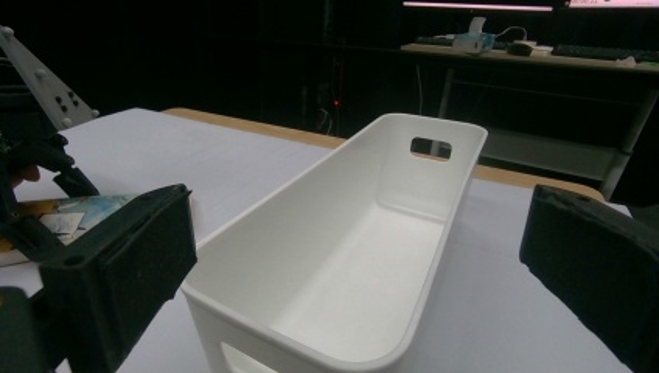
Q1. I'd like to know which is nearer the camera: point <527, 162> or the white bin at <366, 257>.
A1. The white bin at <366, 257>.

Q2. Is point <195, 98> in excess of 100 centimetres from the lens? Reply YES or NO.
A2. YES.

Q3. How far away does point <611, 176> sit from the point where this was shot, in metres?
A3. Around 1.419 metres.

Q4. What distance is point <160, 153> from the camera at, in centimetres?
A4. Around 48.0 centimetres.

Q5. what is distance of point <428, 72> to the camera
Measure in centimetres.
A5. Around 170.2 centimetres.

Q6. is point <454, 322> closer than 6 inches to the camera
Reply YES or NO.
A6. NO.

